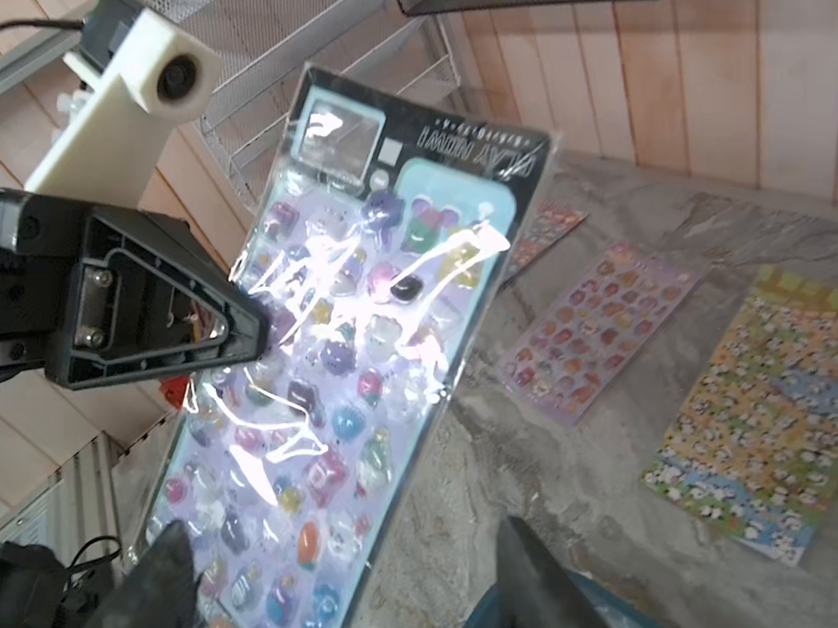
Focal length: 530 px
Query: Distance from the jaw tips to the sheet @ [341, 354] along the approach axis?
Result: 8.0 cm along the approach axis.
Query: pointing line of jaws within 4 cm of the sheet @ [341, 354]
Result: Yes
